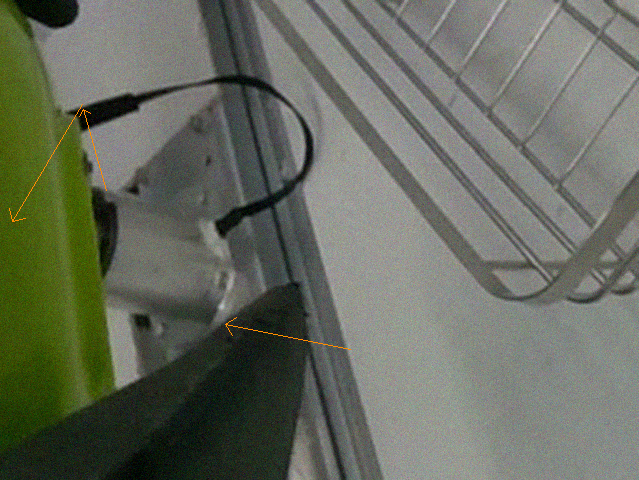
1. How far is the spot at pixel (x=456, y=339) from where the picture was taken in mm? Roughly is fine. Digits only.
465
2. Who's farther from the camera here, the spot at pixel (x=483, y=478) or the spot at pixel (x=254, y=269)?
spot at pixel (x=254, y=269)
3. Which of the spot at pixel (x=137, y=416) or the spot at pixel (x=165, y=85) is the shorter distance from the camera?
spot at pixel (x=137, y=416)
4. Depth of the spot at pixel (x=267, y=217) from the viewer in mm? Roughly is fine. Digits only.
580
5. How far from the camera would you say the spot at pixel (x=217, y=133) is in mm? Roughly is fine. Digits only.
624
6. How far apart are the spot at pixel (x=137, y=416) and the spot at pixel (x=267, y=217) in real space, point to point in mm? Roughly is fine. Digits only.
482
